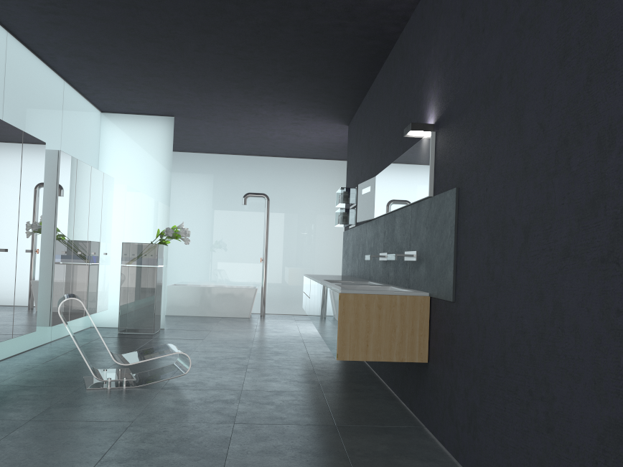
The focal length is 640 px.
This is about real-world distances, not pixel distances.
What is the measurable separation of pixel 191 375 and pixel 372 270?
2.54m

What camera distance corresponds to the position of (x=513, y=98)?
348cm

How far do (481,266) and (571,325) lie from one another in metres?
1.23

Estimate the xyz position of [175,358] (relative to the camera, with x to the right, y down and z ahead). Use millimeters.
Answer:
(-1732, 1592, 8136)

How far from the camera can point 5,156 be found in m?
6.48

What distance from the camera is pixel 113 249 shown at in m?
11.3

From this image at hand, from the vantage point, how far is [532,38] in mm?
3257

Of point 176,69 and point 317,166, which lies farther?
point 317,166

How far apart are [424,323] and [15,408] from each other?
3.41 m

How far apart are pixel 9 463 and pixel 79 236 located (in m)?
5.48

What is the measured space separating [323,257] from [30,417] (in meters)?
10.7

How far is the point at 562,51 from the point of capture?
2898mm

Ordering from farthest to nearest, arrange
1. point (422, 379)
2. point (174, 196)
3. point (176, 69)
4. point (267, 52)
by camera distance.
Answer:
point (174, 196)
point (176, 69)
point (267, 52)
point (422, 379)

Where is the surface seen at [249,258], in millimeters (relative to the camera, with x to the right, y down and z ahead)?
(-1478, 600, 15214)

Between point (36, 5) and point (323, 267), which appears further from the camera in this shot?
point (323, 267)

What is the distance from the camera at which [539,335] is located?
300cm

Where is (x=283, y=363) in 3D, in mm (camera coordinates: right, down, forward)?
(-348, 1640, 8015)

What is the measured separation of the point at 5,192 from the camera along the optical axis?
651 cm

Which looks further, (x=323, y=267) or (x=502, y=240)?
(x=323, y=267)

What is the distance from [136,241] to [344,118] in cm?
424

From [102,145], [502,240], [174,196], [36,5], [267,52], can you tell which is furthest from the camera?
[174,196]

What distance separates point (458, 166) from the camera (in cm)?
446

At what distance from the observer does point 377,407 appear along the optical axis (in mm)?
5713
